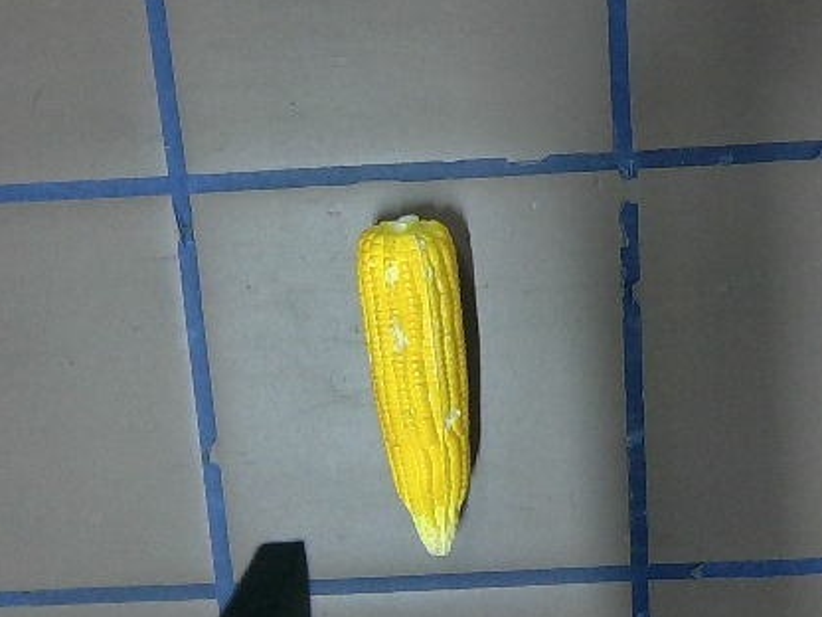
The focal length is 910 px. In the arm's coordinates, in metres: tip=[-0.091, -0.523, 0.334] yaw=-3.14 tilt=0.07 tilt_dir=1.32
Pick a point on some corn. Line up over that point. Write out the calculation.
Corn: at (410, 281)
Going straight down, the gripper lands at: (542, 231)
Offset right in the picture: about -0.066 m
Offset up in the picture: about -0.016 m
Picture right, in the arm's axes = (cos(yaw), sin(yaw)) = (cos(-3.14), sin(-3.14)) = (-1.000, -0.002)
Picture up, in the arm's axes = (-sin(yaw), cos(yaw)) = (0.002, -1.000)
Move = offset right * picture right + offset up * picture up = -0.066 * (-1.000, -0.002) + (-0.016) * (0.002, -1.000) = (0.066, 0.016) m
New position = tip + move = (-0.091, -0.523) + (0.066, 0.016) = (-0.025, -0.507) m
Distance to move = sqrt(0.066^2 + 0.016^2) = 0.068 m
Lined up before the move (within 0.02 m)? 0.068 >= 0.02, so no
